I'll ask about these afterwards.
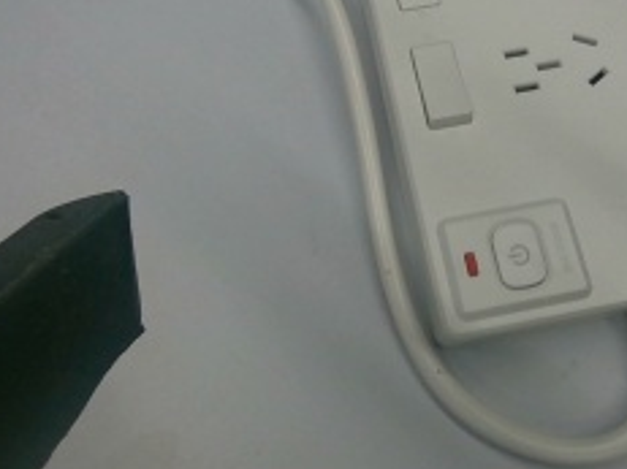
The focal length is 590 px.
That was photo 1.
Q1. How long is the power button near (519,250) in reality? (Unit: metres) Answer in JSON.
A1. {"result_m": 0.020}

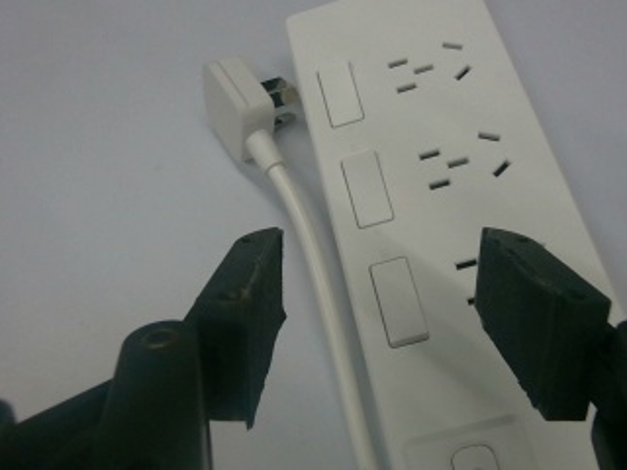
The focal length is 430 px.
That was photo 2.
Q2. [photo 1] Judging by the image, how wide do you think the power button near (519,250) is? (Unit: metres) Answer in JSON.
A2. {"result_m": 0.013}

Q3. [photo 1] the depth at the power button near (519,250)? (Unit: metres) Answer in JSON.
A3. {"result_m": 0.165}

